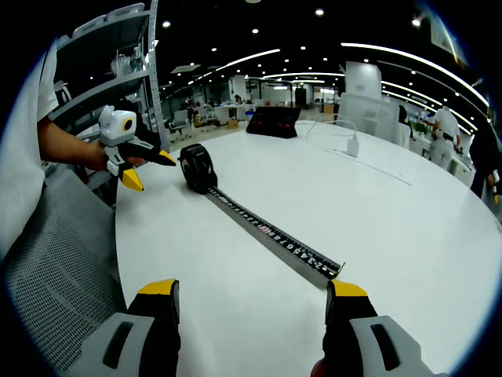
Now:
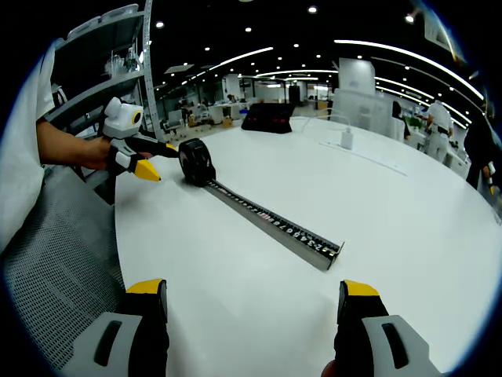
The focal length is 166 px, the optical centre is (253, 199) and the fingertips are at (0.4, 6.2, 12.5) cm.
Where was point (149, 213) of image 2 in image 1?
[150, 219]
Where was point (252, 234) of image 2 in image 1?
[251, 246]
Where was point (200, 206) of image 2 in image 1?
[200, 214]
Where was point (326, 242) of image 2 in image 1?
[326, 260]
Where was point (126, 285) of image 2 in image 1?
[126, 289]
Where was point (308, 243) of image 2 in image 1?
[308, 260]
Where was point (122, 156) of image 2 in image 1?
[112, 165]
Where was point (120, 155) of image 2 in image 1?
[110, 163]
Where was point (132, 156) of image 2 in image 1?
[120, 166]
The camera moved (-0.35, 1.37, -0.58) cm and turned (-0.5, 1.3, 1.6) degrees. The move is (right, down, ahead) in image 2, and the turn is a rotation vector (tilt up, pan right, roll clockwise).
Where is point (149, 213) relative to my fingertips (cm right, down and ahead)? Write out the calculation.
In image 1: (150, 219)
Lens distortion: too large to triangulate
Estimated depth ≈ 25.6 cm
Right of the camera ≈ -18.7 cm
Down from the camera ≈ 2.5 cm
Offset = (right, down, depth) - fingertips = (-18.7, 2.5, 25.6) - (0.4, 6.2, 12.5) = (-19.1, -3.7, 13.1) cm
Between the fingers? no
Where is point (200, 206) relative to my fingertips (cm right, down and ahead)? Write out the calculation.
In image 1: (200, 214)
Lens distortion: small
Without the rotation = (200, 214) rotated by (0.5, -1.3, -1.6) degrees = (196, 214)
Parallax in y = 214 - 206 = 8 px, too small to triangulate
Estimated depth ≈ 25.8 cm
Right of the camera ≈ -8.5 cm
Down from the camera ≈ 1.2 cm
Offset = (right, down, depth) - fingertips = (-8.5, 1.2, 25.8) - (0.4, 6.2, 12.5) = (-8.9, -5.0, 13.3) cm
Between the fingers? no
